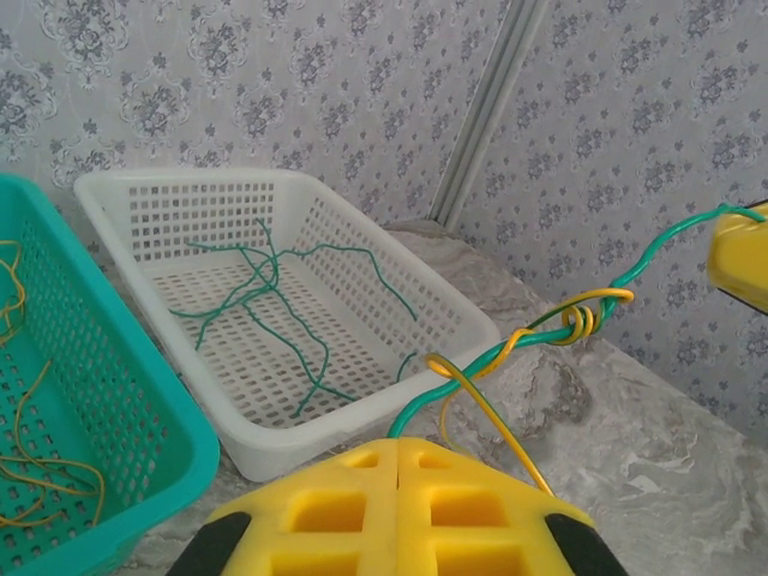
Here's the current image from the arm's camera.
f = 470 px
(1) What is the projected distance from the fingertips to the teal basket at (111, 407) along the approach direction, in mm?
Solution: Approx. 168 mm
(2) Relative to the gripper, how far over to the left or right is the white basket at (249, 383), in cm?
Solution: 12.9 cm to the left
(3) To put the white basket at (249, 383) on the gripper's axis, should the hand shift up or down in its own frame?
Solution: Down
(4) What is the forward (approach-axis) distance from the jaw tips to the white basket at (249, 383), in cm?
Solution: Approx. 26.9 cm
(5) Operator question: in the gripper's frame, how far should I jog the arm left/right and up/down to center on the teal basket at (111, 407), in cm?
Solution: 18.4 cm to the left, 12.8 cm down
